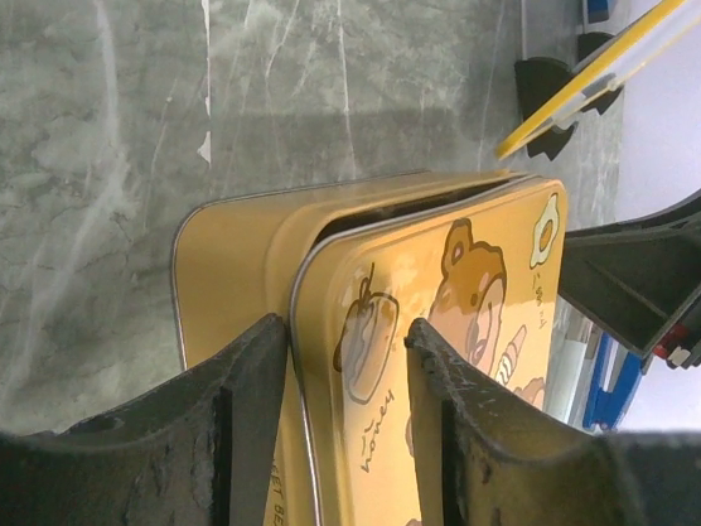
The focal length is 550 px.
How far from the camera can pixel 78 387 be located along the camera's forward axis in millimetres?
160

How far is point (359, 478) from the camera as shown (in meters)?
0.16

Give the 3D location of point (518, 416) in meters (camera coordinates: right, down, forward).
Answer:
(0.025, 0.023, 0.080)

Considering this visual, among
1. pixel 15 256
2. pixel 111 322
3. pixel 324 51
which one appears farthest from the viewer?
pixel 324 51

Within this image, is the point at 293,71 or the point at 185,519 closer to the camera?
the point at 185,519

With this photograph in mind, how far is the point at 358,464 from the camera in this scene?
0.509 feet

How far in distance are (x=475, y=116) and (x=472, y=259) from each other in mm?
171

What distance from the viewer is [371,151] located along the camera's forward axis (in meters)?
0.26

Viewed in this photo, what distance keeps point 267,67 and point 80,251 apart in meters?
0.10

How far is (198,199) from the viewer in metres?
0.19

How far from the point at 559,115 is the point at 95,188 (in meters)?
0.26

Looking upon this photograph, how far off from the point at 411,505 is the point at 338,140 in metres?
0.15

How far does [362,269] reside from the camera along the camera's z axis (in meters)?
0.15

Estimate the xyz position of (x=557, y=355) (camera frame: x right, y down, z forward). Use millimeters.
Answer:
(194, 86, 503)

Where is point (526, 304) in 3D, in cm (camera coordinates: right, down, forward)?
(8.0, 1.9, 24.5)

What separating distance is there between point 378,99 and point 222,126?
9.5cm

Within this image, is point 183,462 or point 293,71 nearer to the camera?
point 183,462

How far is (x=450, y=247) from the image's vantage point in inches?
7.25

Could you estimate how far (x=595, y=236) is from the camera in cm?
27.6

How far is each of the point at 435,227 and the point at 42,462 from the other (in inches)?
5.69

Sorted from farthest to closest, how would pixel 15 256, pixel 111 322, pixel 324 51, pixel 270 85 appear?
1. pixel 324 51
2. pixel 270 85
3. pixel 111 322
4. pixel 15 256

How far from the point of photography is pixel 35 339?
0.490 ft

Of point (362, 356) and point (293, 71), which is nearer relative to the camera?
point (362, 356)
